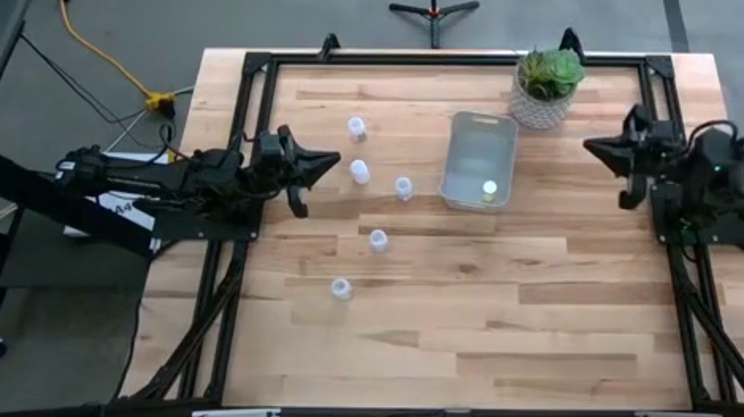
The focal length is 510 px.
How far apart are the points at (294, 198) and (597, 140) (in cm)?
50.8
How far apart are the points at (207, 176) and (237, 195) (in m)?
0.088
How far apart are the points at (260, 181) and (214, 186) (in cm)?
8.0
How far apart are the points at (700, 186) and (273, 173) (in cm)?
70.6
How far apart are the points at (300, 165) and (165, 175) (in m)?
0.228
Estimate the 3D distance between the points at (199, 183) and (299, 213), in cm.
17.2
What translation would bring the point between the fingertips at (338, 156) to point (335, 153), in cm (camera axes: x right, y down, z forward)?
-0.5, -0.6, -0.2
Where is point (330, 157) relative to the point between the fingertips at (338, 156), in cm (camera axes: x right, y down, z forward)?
-1.5, 0.3, 0.3
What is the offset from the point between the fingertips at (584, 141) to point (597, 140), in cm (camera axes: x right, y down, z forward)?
2.0, -0.3, -0.5
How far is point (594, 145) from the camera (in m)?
0.843
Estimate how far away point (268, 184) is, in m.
0.858
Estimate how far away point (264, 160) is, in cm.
81.7
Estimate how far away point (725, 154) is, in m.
0.750
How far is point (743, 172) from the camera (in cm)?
82.6
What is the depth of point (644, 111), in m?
0.870
